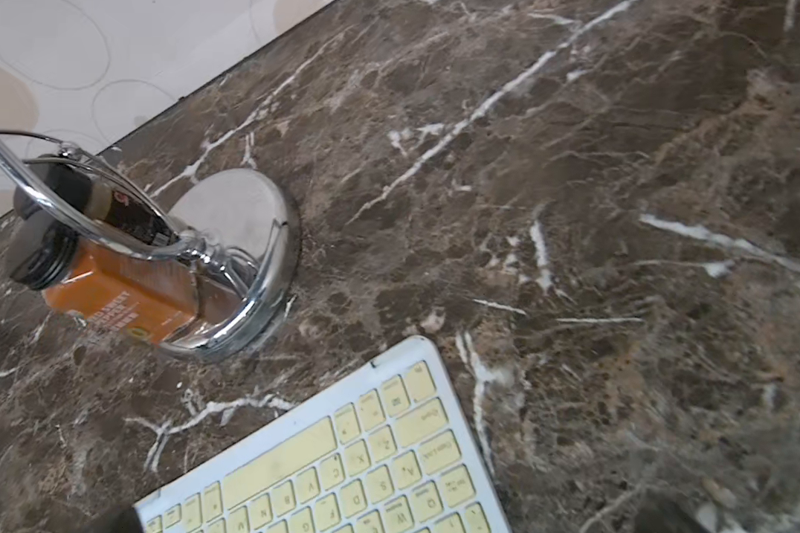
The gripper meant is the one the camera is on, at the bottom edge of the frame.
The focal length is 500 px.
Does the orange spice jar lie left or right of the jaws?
left
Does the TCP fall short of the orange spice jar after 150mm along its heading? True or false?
true
